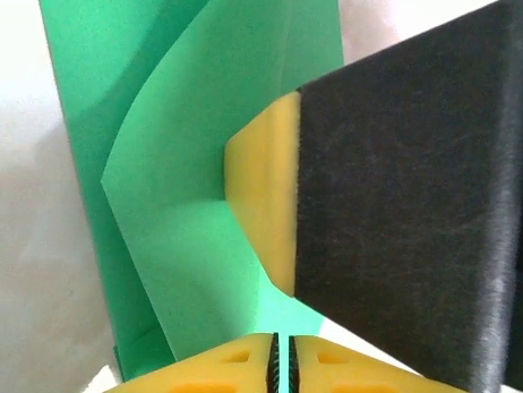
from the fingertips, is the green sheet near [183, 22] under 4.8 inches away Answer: Yes.
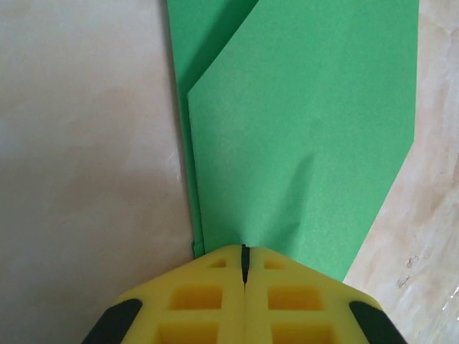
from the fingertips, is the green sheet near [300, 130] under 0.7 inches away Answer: No.
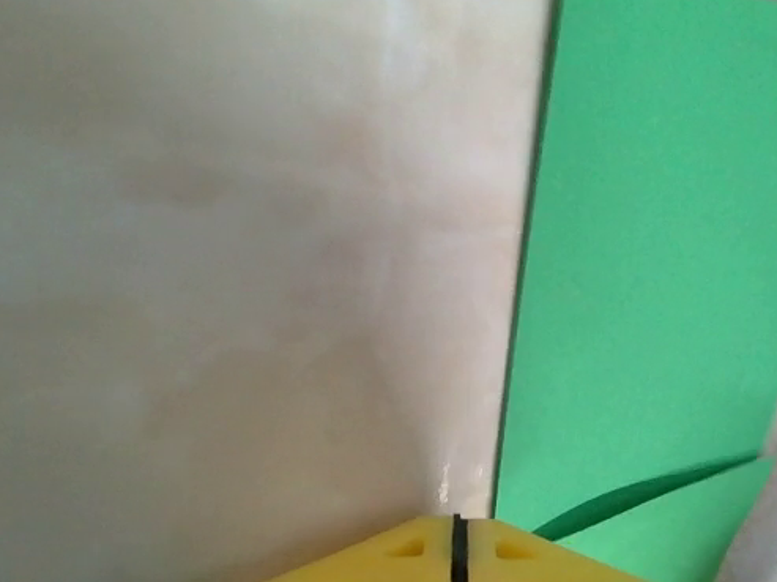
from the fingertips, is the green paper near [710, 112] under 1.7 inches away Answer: No.
